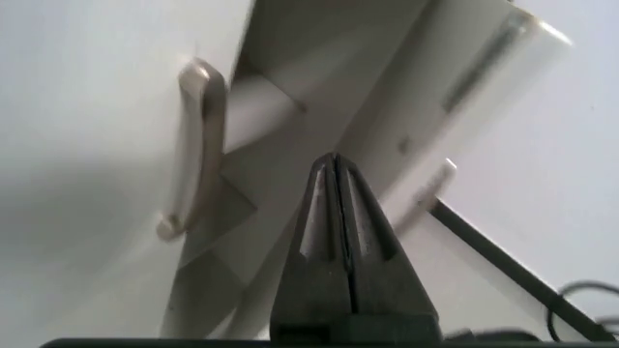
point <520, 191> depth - 87.5cm
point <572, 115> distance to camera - 75.2cm
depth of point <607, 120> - 73.0cm
